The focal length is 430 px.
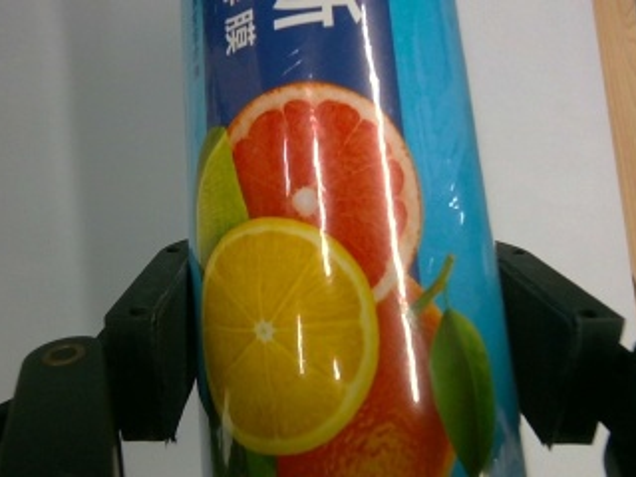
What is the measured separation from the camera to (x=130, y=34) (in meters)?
0.23

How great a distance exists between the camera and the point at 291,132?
0.07m

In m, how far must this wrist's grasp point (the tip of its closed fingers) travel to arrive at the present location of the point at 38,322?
0.17

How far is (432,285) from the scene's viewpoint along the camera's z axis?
0.07 meters

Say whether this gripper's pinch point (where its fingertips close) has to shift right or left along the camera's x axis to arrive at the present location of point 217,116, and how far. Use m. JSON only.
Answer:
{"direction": "left", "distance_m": 0.022}

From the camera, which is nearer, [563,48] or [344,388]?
[344,388]

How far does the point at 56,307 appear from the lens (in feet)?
0.67

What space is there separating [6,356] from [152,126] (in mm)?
133

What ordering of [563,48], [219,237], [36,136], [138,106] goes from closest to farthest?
1. [219,237]
2. [36,136]
3. [138,106]
4. [563,48]

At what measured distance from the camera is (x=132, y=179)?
223 mm

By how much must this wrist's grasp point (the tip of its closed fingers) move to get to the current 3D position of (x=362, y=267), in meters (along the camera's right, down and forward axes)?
(0.002, -0.002, -0.045)

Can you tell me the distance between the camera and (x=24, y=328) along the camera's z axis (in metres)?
0.20

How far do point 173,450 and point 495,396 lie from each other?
0.649 feet

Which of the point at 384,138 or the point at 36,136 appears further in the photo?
the point at 36,136

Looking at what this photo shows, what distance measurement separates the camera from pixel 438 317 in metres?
0.07

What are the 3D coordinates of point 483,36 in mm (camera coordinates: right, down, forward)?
(124, -151, 326)

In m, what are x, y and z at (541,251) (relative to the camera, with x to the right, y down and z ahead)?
(0.167, 0.010, 0.328)

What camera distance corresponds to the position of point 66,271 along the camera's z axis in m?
0.21

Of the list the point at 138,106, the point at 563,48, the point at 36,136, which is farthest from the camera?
the point at 563,48

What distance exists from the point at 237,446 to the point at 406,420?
0.089ft

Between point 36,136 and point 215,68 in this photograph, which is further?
point 36,136

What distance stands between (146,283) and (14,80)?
0.20 metres

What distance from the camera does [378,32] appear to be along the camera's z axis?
0.243 ft

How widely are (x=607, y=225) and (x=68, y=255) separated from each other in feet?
1.27

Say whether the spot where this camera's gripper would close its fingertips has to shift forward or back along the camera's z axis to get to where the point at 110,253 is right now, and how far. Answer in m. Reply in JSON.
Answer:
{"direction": "forward", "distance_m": 0.103}

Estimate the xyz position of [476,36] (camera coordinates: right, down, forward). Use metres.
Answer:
(0.117, -0.150, 0.323)

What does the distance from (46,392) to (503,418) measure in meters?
0.07
